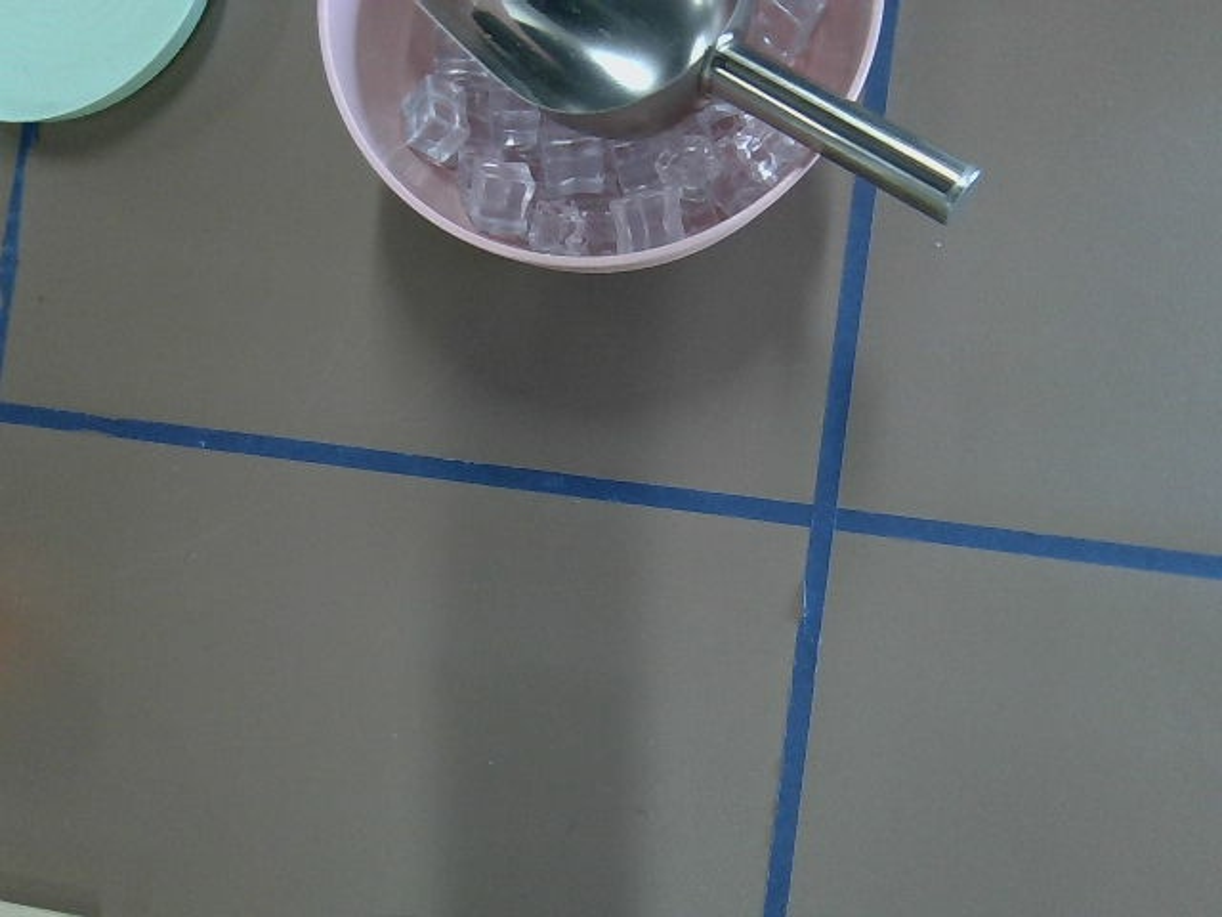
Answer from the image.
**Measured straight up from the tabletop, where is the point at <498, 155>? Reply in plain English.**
Measured up from the tabletop, the point at <498, 155> is at 50 millimeters.

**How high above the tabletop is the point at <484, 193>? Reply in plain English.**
Relative to the tabletop, the height of the point at <484, 193> is 52 millimeters.

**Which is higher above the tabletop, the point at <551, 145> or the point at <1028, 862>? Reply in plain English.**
Of the point at <551, 145> and the point at <1028, 862>, the point at <551, 145> is higher.

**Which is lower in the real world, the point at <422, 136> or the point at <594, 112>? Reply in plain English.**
The one that's lower is the point at <422, 136>.

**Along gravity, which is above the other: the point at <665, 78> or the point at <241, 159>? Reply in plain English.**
Of the point at <665, 78> and the point at <241, 159>, the point at <665, 78> is higher.

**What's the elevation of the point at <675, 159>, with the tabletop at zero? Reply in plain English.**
The point at <675, 159> is 59 millimeters above the tabletop.

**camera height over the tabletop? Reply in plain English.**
The lens's height over the tabletop is 396 millimeters.

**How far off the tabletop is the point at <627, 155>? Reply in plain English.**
Relative to the tabletop, the height of the point at <627, 155> is 56 millimeters.

